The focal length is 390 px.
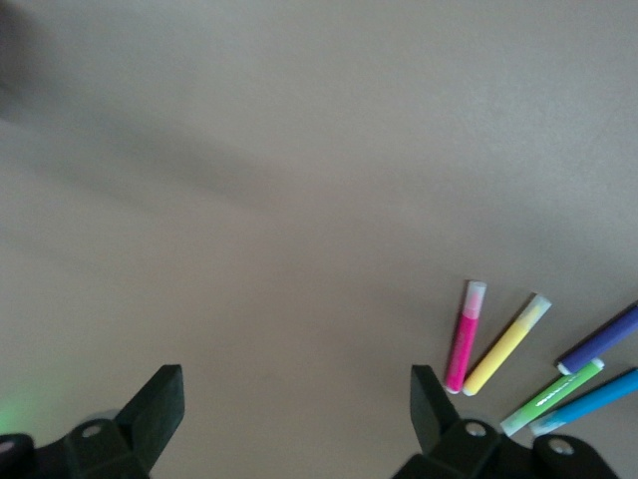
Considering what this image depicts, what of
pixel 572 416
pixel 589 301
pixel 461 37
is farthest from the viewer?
pixel 572 416

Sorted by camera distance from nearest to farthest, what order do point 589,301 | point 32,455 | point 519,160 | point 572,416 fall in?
point 32,455 < point 519,160 < point 589,301 < point 572,416

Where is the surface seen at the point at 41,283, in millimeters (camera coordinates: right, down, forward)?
(-283, 41, 387)

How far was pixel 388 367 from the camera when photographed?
0.412 metres

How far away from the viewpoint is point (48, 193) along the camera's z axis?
1.144ft

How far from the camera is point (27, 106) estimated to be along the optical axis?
32.0cm

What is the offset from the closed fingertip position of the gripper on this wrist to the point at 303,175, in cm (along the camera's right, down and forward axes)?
(-0.5, -12.1, 17.0)

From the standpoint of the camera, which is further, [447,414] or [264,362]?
[264,362]

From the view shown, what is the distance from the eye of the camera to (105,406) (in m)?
0.449

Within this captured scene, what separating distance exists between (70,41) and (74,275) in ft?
0.698

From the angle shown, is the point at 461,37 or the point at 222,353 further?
the point at 222,353

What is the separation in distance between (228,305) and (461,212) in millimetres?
239

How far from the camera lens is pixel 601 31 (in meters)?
0.283

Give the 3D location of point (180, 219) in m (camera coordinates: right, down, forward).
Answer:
(-0.129, -0.023, 0.354)

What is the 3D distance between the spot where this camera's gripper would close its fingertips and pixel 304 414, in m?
0.308

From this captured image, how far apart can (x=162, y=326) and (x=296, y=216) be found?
7.42 inches

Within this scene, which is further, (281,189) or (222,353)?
(222,353)

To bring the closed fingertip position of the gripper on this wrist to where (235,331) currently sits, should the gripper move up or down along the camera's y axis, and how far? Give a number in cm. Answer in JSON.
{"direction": "down", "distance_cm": 2.9}

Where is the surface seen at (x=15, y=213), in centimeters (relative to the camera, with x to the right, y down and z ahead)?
(-28.6, -2.9, 35.8)

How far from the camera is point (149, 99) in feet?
1.032

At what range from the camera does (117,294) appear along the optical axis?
388 millimetres

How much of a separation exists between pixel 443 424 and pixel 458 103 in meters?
0.265

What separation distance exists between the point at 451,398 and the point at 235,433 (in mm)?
254

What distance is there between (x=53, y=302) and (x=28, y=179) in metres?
0.130

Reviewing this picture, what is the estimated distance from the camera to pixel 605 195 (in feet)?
1.085

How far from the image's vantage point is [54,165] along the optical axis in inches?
13.33

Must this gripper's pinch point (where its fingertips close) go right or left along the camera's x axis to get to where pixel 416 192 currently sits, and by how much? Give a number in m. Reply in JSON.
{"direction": "right", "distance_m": 0.093}
